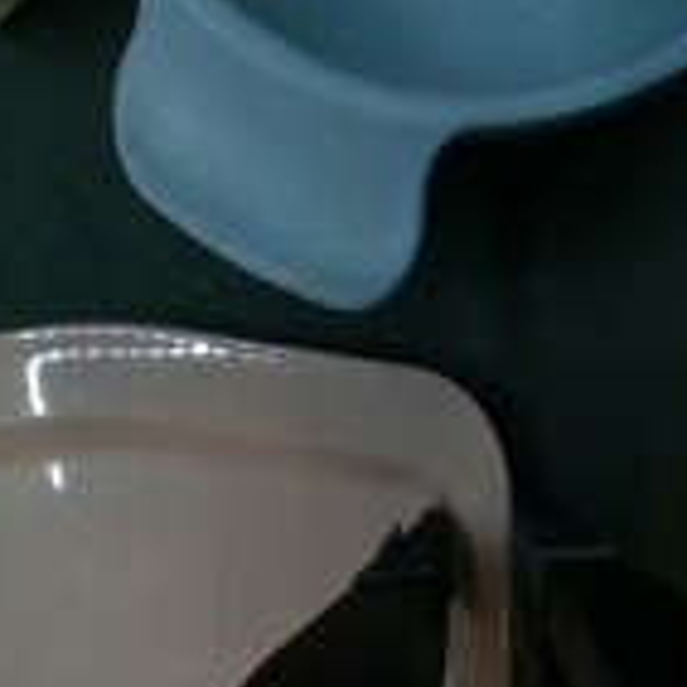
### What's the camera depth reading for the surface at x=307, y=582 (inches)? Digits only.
5.7

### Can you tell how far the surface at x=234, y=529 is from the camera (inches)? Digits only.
5.8

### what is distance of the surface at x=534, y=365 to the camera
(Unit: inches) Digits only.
5.7

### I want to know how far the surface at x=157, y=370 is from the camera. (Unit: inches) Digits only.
5.8

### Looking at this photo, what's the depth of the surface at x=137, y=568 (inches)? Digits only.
6.0

